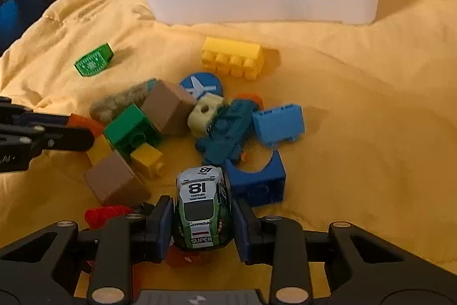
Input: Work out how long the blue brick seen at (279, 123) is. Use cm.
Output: 3.4
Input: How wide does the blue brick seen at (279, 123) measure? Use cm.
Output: 2.3
